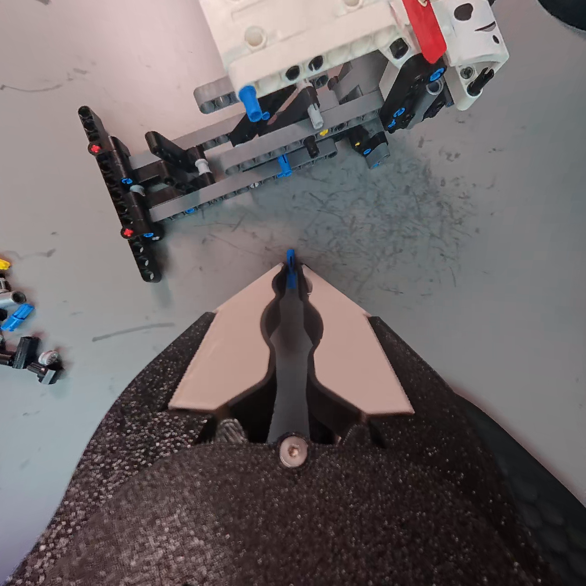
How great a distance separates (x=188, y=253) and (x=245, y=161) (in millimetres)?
64

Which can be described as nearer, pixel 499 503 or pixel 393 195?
pixel 499 503

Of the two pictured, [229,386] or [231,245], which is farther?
[231,245]

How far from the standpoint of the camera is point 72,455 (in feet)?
0.442

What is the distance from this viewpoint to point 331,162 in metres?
0.162

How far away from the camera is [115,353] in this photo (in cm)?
14.1

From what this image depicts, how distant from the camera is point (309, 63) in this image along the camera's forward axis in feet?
0.261

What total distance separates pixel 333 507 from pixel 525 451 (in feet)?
0.594

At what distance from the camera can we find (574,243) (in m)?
0.179

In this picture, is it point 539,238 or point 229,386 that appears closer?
point 229,386

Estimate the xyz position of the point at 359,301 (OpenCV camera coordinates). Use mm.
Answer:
(43, 6, 159)

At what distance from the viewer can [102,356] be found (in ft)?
0.458

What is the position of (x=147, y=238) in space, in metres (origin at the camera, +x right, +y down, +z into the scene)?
(-0.083, -0.031, 0.140)

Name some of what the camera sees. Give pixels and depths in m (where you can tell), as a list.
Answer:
- small blue pin [291,269]
- bench [412,285]: 0.164 m
- half-built model [285,127]: 0.116 m

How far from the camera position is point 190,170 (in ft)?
0.462

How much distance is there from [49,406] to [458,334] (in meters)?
0.249

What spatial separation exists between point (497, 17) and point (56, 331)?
36.5 cm

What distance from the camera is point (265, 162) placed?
0.139 meters
